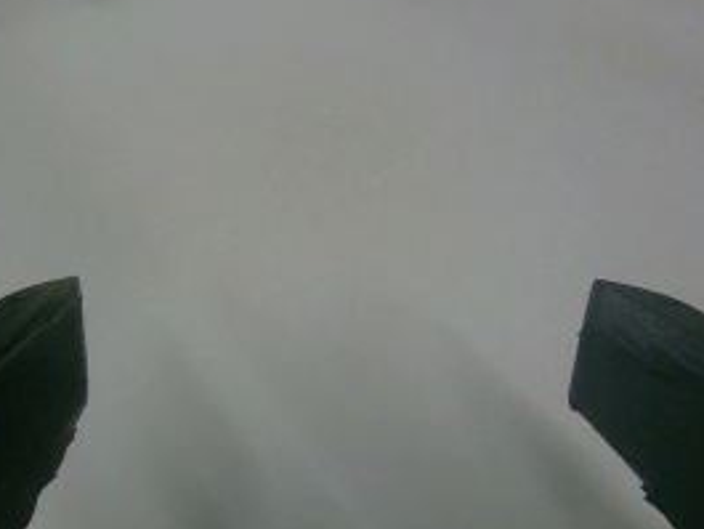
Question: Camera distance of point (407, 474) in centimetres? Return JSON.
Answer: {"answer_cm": 15.8}

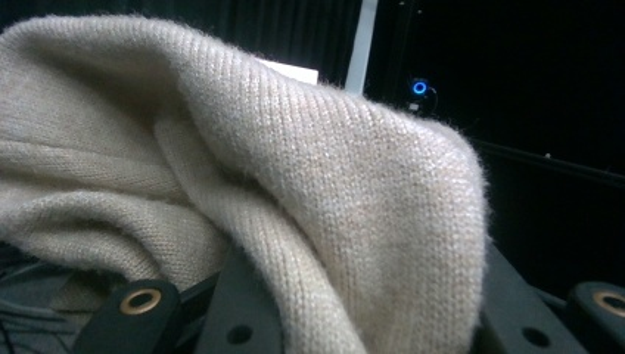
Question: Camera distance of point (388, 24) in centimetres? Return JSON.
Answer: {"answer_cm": 122.9}

